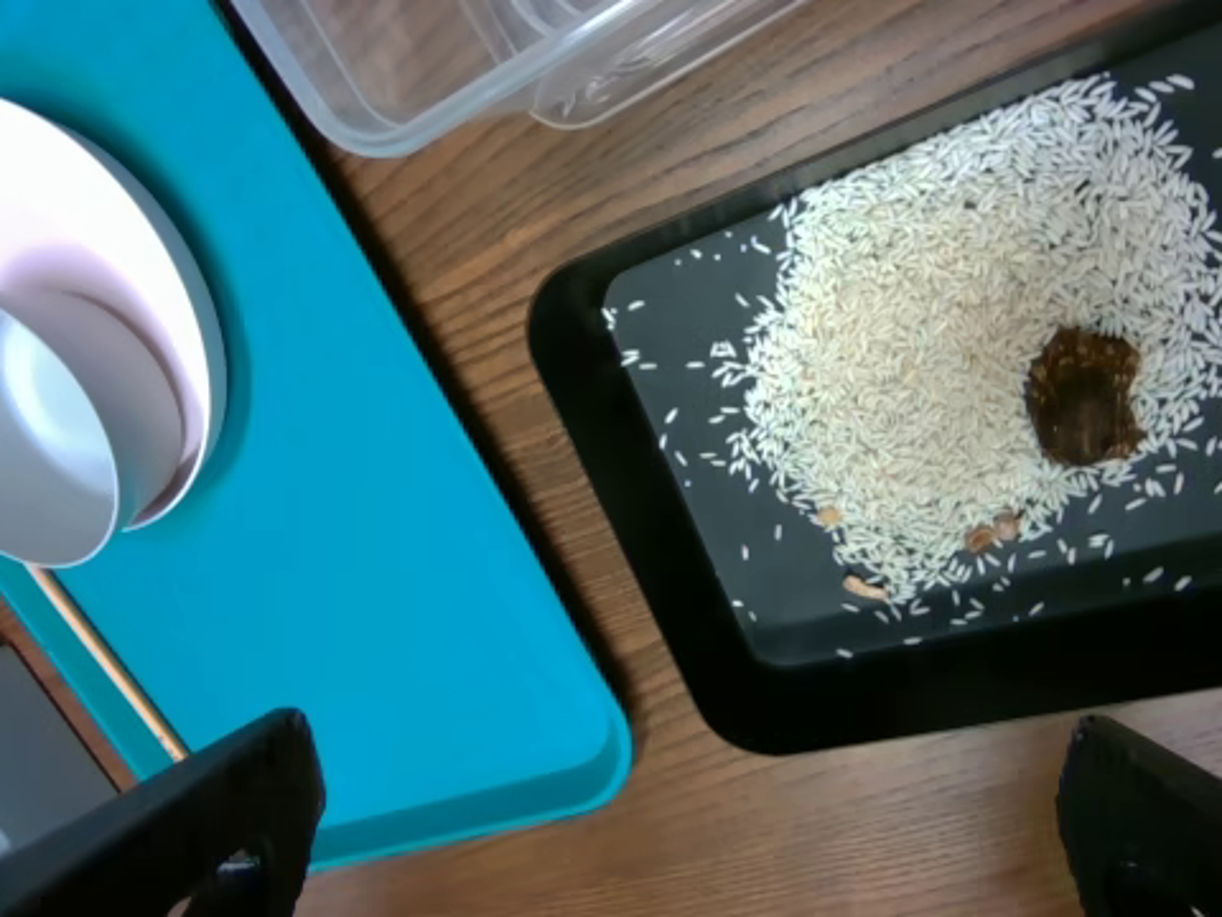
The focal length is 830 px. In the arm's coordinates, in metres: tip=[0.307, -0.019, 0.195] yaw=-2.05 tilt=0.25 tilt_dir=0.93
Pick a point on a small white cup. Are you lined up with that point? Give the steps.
Small white cup: at (26, 403)
Spot straight below the gripper: (837, 341)
Gap right in the image ≈ -0.365 m
Gap up in the image ≈ -0.053 m
Image right, in the arm's axes = (cos(yaw), sin(yaw)) = (cos(-2.05), sin(-2.05)) = (-0.461, -0.887)
Image up, in the arm's axes = (-sin(yaw), cos(yaw)) = (0.887, -0.461)
Move = gap right × image right + gap up × image up = -0.365 × (-0.461, -0.887) + (-0.053) × (0.887, -0.461) = (0.121, 0.348) m
Target = tip + move = (0.307, -0.019) + (0.121, 0.348) = (0.428, 0.329) m
Distance to move = √(0.121² + 0.348²) = 0.368 m
Lined up (within 0.02 m)? 0.368 ≥ 0.02, so no
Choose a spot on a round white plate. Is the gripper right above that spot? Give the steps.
Round white plate: at (16, 212)
Spot straight below the gripper: (837, 341)
Gap right in the image ≈ -0.343 m
Gap up in the image ≈ 0.031 m
Image right, in the arm's axes = (cos(yaw), sin(yaw)) = (cos(-2.05), sin(-2.05)) = (-0.461, -0.887)
Image up, in the arm's axes = (-sin(yaw), cos(yaw)) = (0.887, -0.461)
Move = gap right × image right + gap up × image up = -0.343 × (-0.461, -0.887) + 0.031 × (0.887, -0.461) = (0.186, 0.290) m
Target = tip + move = (0.307, -0.019) + (0.186, 0.290) = (0.493, 0.271) m
Distance to move = √(0.186² + 0.290²) = 0.345 m
Lined up (within 0.02 m)? 0.345 ≥ 0.02, so no
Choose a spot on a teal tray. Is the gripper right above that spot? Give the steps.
Teal tray: at (339, 594)
Spot straight below the gripper: (837, 341)
Gap right in the image ≈ -0.218 m
Gap up in the image ≈ -0.136 m
Image right, in the arm's axes = (cos(yaw), sin(yaw)) = (cos(-2.05), sin(-2.05)) = (-0.461, -0.887)
Image up, in the arm's axes = (-sin(yaw), cos(yaw)) = (0.887, -0.461)
Move = gap right × image right + gap up × image up = -0.218 × (-0.461, -0.887) + (-0.136) × (0.887, -0.461) = (-0.020, 0.256) m
Target = tip + move = (0.307, -0.019) + (-0.020, 0.256) = (0.287, 0.237) m
Distance to move = √((-0.020)² + 0.256²) = 0.257 m
Lined up (within 0.02 m)? 0.257 ≥ 0.02, so no
